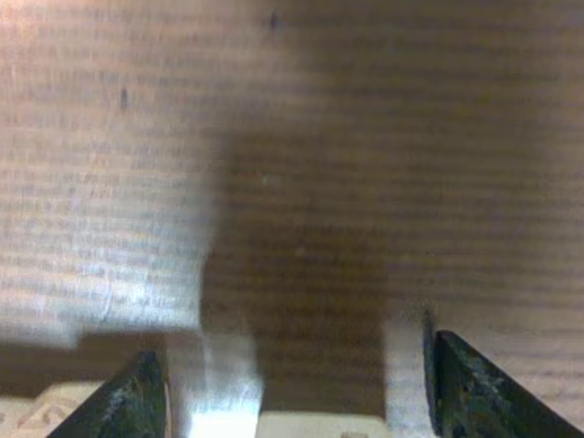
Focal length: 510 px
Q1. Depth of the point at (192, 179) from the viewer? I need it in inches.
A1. 4.6

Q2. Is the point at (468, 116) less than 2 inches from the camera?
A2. No.

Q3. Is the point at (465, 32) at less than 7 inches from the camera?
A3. Yes.

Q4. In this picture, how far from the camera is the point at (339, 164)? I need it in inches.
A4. 4.6

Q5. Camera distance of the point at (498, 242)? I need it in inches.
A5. 4.6

